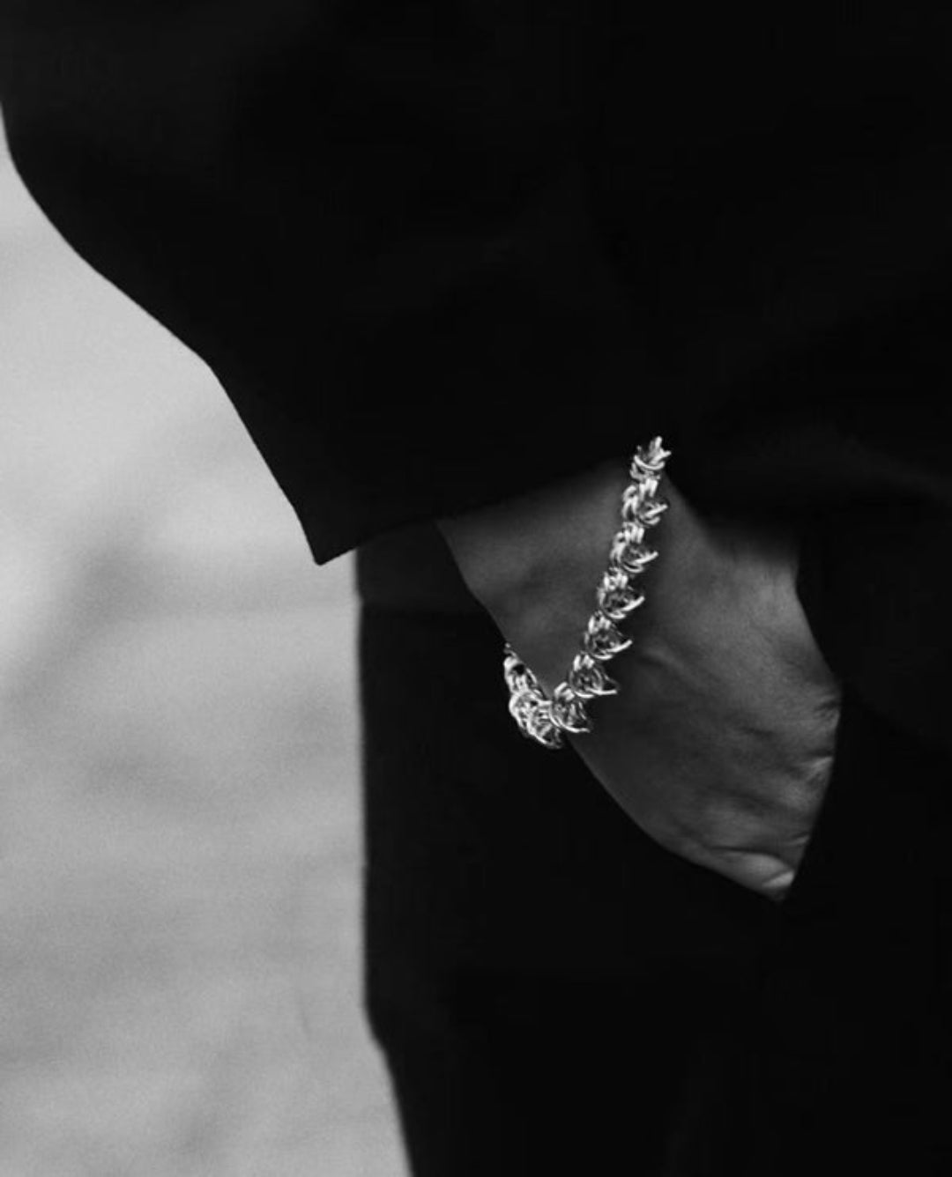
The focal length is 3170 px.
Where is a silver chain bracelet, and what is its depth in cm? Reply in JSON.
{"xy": [600, 623], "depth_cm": 79.9}
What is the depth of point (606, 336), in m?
0.782
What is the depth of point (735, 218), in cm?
78.0
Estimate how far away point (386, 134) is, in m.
0.763
